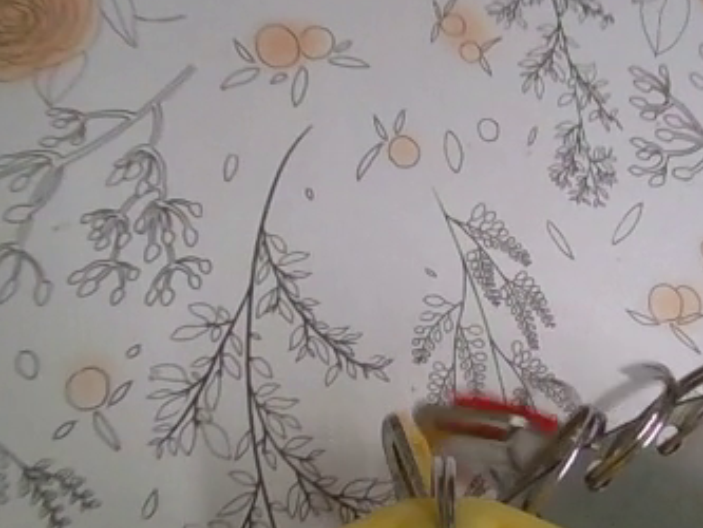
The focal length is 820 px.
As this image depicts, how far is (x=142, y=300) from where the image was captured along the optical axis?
18.7 centimetres

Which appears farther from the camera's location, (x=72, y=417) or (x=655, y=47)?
(x=655, y=47)

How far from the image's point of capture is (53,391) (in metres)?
0.18

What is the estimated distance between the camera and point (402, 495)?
0.18 m

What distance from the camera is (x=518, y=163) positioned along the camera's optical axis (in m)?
0.20

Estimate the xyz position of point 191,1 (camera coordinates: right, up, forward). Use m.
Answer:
(-0.041, 0.067, 0.213)

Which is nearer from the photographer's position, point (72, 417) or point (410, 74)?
point (72, 417)

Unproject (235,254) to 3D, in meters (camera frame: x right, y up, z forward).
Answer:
(-0.026, 0.002, 0.192)

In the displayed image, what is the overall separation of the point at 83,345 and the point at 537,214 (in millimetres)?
108

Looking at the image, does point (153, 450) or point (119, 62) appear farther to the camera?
point (119, 62)

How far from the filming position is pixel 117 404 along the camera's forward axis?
180mm

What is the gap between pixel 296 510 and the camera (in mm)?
175

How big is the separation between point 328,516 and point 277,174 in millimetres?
79

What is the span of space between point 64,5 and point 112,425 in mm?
106

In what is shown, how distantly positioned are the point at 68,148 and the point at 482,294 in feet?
0.34

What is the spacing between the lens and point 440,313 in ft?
0.62

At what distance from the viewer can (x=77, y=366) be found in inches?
7.17

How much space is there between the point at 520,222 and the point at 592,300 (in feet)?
0.08

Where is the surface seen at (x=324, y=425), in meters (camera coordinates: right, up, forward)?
(-0.006, -0.035, 0.180)

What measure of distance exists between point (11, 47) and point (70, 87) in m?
0.02

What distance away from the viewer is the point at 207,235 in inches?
7.59
